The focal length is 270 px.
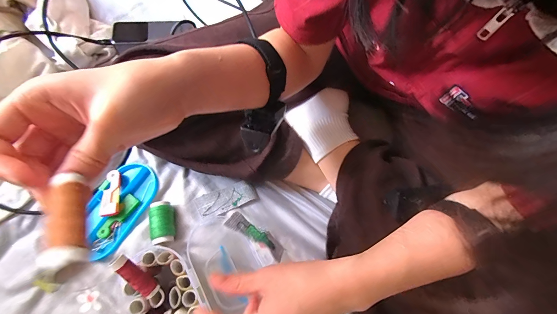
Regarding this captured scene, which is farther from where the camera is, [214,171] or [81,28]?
[81,28]

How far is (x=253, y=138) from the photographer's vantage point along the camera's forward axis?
28.9 cm

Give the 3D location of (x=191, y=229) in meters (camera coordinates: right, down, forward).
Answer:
(-0.119, 0.099, 0.375)

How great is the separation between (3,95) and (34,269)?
249 mm

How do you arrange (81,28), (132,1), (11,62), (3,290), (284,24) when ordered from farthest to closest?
(132,1) → (81,28) → (11,62) → (3,290) → (284,24)

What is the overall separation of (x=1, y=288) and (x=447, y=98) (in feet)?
1.883

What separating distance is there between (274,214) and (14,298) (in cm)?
34.5

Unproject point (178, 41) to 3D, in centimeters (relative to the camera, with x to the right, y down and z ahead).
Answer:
(-13.5, -15.5, 37.0)

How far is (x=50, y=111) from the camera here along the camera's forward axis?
6.16 inches

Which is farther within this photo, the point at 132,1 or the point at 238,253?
the point at 132,1

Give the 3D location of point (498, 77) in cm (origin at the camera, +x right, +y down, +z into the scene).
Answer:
(17.3, -6.3, 21.6)

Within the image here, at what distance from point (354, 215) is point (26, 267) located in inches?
17.13

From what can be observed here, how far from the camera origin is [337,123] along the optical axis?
38.3 centimetres

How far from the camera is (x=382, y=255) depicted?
227 millimetres

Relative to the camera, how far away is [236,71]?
235 mm

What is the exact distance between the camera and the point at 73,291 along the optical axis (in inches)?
14.18

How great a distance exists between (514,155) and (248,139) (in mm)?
218

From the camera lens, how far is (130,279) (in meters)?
0.289

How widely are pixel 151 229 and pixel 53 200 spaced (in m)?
0.238

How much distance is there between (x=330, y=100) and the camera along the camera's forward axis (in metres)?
0.389

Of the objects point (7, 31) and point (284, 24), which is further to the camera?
point (7, 31)

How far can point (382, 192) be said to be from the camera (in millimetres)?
325

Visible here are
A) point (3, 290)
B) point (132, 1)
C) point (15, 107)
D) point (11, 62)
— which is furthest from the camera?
point (132, 1)
